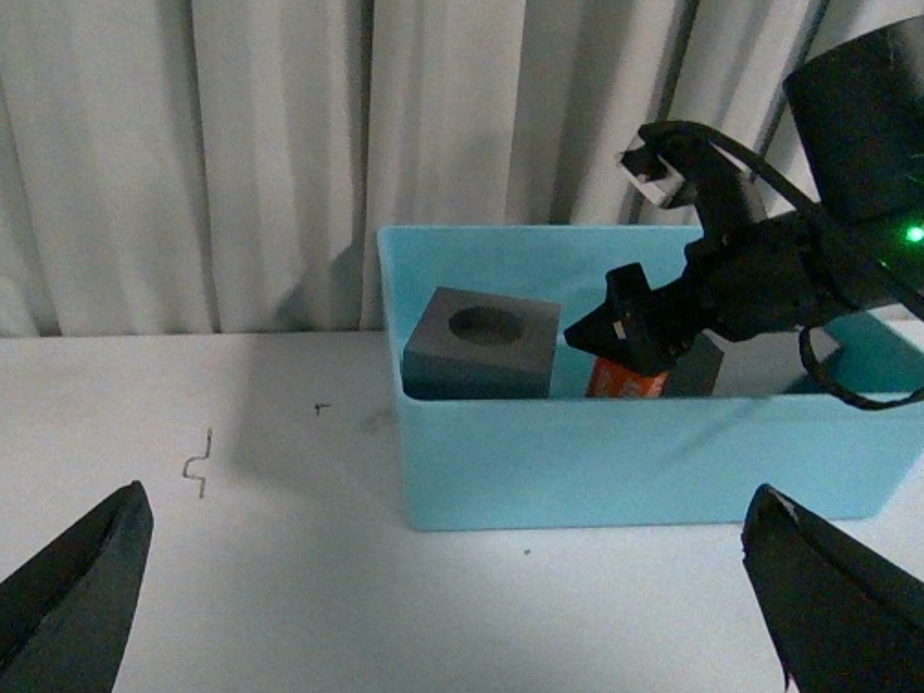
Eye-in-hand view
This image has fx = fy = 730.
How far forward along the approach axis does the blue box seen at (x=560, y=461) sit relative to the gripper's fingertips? 23.8 cm.
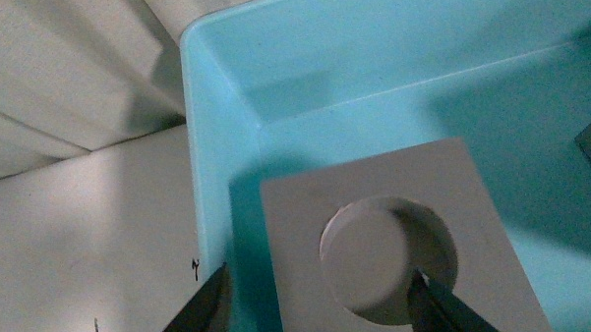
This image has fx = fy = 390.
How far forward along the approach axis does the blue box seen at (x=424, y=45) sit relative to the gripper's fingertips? 17.1 cm.
